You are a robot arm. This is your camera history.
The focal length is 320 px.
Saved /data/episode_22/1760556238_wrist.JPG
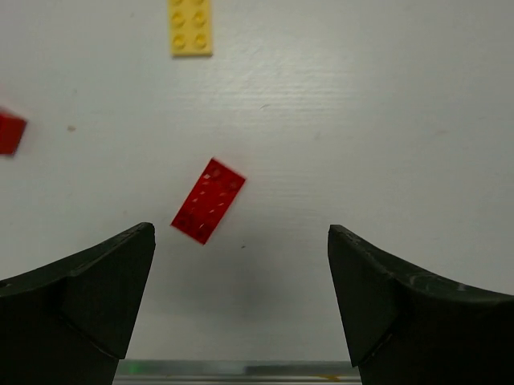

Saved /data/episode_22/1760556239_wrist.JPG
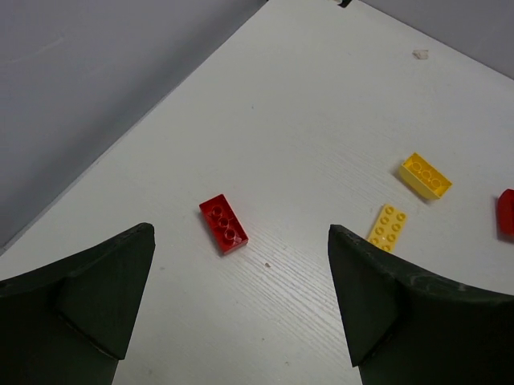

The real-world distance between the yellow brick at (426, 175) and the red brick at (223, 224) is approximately 27.5 centimetres.
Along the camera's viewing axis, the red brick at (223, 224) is 36.8 centimetres out.
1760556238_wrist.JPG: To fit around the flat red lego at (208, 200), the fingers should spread 3.1 centimetres.
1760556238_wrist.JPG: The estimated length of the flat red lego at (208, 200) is 6.3 centimetres.
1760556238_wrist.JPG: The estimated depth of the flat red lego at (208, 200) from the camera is 24.5 centimetres.
